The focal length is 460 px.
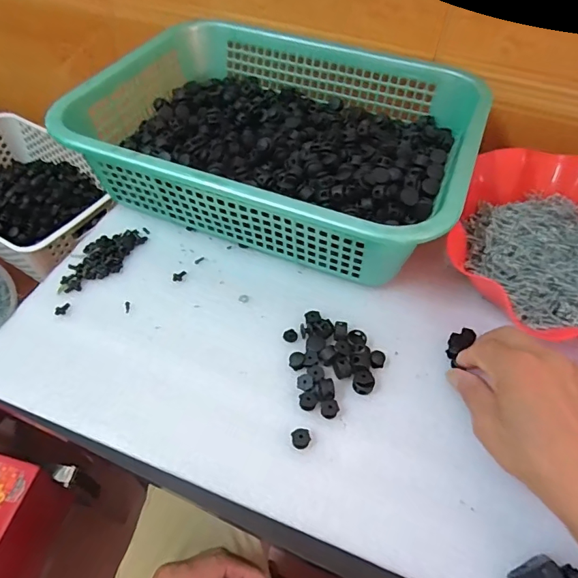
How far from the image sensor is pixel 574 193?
482mm

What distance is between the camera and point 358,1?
1.775 feet

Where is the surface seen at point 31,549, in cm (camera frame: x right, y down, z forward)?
(-36.1, 36.5, 64.4)

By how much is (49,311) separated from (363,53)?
0.450 meters

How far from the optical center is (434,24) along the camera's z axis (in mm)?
523

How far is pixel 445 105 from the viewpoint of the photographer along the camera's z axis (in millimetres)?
530

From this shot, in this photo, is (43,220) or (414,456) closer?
(414,456)

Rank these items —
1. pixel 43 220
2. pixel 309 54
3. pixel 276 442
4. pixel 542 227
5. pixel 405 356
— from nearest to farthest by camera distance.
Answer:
pixel 276 442 → pixel 405 356 → pixel 542 227 → pixel 309 54 → pixel 43 220

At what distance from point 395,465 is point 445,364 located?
100mm

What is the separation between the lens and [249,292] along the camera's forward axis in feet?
1.438

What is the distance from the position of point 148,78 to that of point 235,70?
0.421 feet

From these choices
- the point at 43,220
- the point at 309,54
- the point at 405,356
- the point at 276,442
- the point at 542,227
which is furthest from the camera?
the point at 43,220

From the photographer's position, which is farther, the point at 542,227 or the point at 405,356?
the point at 542,227

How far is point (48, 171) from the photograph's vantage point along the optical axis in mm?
799

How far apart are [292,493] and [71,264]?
0.299 metres

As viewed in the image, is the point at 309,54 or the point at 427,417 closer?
the point at 427,417

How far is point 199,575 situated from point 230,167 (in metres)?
0.372

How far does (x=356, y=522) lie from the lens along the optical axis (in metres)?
0.322

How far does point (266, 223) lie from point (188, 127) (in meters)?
0.197

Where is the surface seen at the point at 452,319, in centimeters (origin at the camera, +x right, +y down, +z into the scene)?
(14.9, 2.8, 41.7)

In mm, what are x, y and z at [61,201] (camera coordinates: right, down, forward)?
(-372, -143, 749)

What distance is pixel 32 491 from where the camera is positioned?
0.637 meters

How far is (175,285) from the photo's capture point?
440 millimetres
